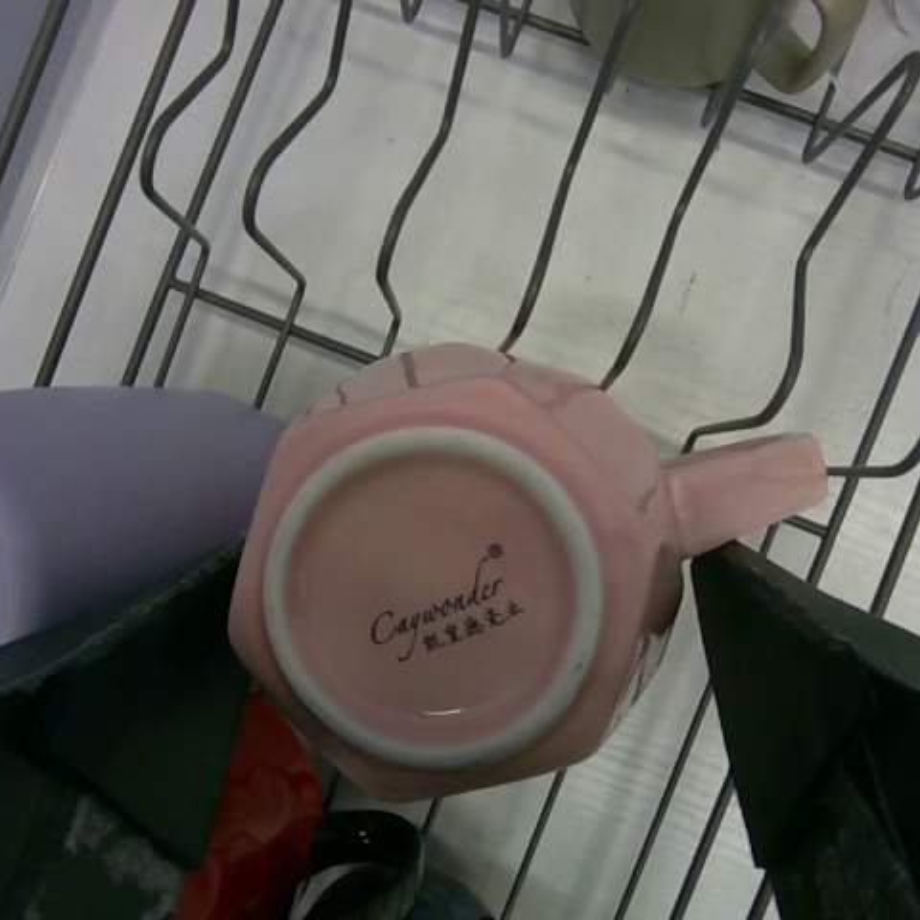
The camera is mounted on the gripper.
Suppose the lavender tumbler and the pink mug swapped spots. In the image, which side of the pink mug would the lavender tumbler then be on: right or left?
right
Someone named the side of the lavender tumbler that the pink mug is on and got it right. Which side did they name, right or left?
right
